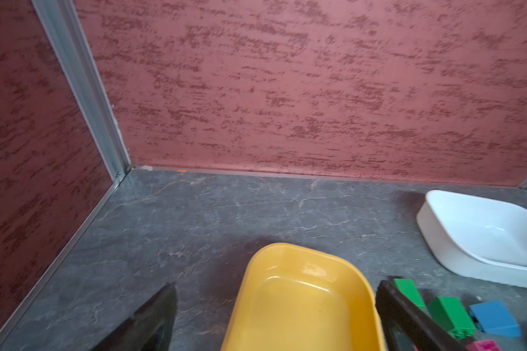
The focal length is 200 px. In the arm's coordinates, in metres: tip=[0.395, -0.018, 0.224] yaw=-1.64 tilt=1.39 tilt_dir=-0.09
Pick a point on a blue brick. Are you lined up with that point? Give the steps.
Blue brick: at (497, 323)
Where the gripper would land if it went straight down: below the picture
Error right in the picture: about 0.348 m
Error up in the picture: about 0.065 m
Picture right, in the arm's axes = (cos(yaw), sin(yaw)) = (cos(-1.64), sin(-1.64)) = (-0.069, -0.998)
Picture up, in the arm's axes = (-sin(yaw), cos(yaw)) = (0.998, -0.069)
Move = error right * picture right + error up * picture up = 0.348 * (-0.069, -0.998) + 0.065 * (0.998, -0.069) = (0.041, -0.352) m
New position = tip + move = (0.395, -0.018) + (0.041, -0.352) = (0.436, -0.370) m
Distance to move = sqrt(0.041^2 + (-0.352)^2) = 0.354 m
Lined up (within 0.02 m)? 0.354 >= 0.02, so no
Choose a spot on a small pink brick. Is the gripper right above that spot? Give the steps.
Small pink brick: at (487, 345)
Where the gripper would land if it went straight down: below the picture
Error right in the picture: about 0.311 m
Error up in the picture: about 0.040 m
Picture right, in the arm's axes = (cos(yaw), sin(yaw)) = (cos(-1.64), sin(-1.64)) = (-0.069, -0.998)
Picture up, in the arm's axes = (-sin(yaw), cos(yaw)) = (0.998, -0.069)
Move = error right * picture right + error up * picture up = 0.311 * (-0.069, -0.998) + 0.040 * (0.998, -0.069) = (0.018, -0.313) m
New position = tip + move = (0.395, -0.018) + (0.018, -0.313) = (0.413, -0.331) m
Distance to move = sqrt(0.018^2 + (-0.313)^2) = 0.314 m
Lined up (within 0.02 m)? 0.314 >= 0.02, so no
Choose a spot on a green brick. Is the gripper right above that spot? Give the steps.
Green brick: at (449, 314)
Where the gripper would land if it went straight down: below the picture
Error right in the picture: about 0.271 m
Error up in the picture: about 0.070 m
Picture right, in the arm's axes = (cos(yaw), sin(yaw)) = (cos(-1.64), sin(-1.64)) = (-0.069, -0.998)
Picture up, in the arm's axes = (-sin(yaw), cos(yaw)) = (0.998, -0.069)
Move = error right * picture right + error up * picture up = 0.271 * (-0.069, -0.998) + 0.070 * (0.998, -0.069) = (0.051, -0.275) m
New position = tip + move = (0.395, -0.018) + (0.051, -0.275) = (0.446, -0.293) m
Distance to move = sqrt(0.051^2 + (-0.275)^2) = 0.280 m
Lined up (within 0.02 m)? 0.280 >= 0.02, so no
